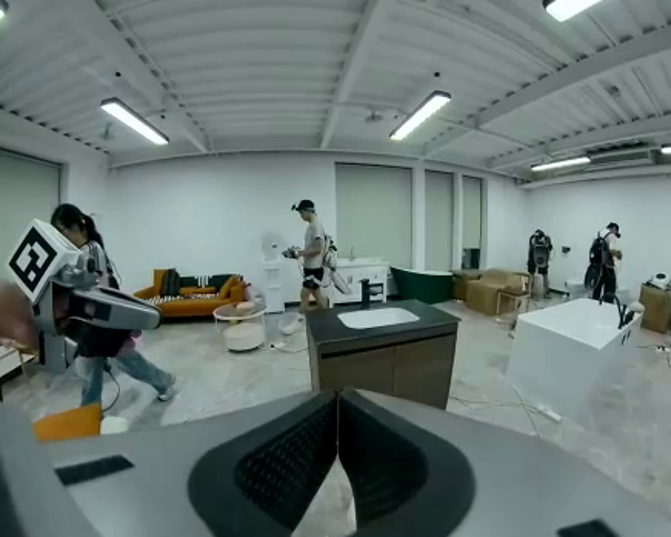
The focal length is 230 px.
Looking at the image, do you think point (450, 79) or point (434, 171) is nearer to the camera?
point (450, 79)

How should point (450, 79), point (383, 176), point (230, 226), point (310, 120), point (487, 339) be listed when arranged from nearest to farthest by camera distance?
point (450, 79) < point (487, 339) < point (310, 120) < point (230, 226) < point (383, 176)

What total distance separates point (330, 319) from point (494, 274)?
360.4cm

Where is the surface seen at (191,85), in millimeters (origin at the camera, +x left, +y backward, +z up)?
(1539, -1919, 1975)

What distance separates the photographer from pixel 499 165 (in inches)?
161.14

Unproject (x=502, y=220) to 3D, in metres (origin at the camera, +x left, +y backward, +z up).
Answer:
(-3.902, -4.722, 1.160)

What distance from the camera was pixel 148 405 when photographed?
1.369 meters

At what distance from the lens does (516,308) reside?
10.339ft

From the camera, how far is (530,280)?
3143 millimetres

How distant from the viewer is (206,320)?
3379 mm

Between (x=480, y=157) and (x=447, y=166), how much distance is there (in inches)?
32.27

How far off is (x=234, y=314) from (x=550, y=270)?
6.304 metres

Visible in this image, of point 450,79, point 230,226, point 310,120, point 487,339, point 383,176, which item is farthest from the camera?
point 383,176

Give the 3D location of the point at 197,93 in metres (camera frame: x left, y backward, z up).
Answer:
(1.550, -2.076, 1.990)

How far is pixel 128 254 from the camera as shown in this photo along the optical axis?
348.7cm

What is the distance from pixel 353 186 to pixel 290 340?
2.959 metres

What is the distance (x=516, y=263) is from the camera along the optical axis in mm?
4897

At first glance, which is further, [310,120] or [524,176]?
[524,176]

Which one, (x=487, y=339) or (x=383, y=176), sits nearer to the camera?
(x=487, y=339)

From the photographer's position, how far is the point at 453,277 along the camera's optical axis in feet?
13.393

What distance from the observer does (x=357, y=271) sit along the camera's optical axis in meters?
3.774

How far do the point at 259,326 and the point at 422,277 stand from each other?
2.643 metres

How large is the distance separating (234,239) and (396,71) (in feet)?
11.112
